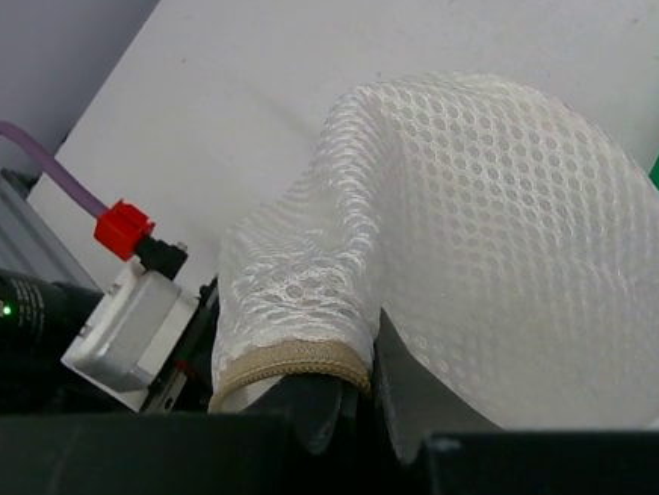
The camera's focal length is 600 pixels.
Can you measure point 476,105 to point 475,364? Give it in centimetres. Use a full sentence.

Taking depth into account, point 476,105 and point 475,364 are 7.5 centimetres apart.

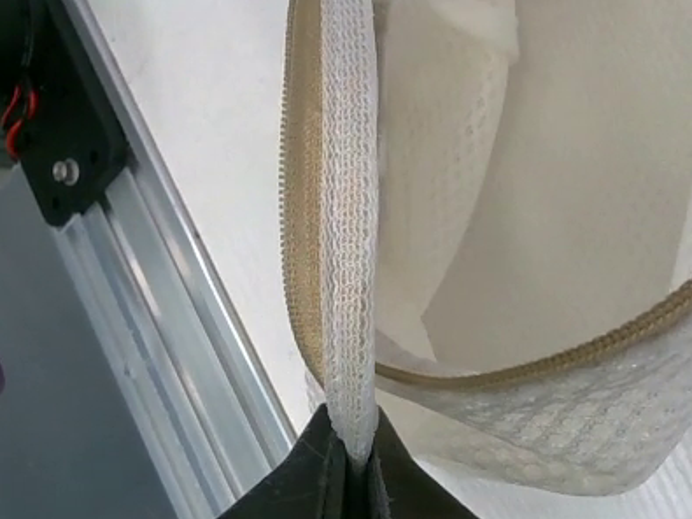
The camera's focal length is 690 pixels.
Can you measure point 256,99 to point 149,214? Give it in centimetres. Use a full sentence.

Taking depth into account, point 256,99 and point 149,214 are 8.3 centimetres apart.

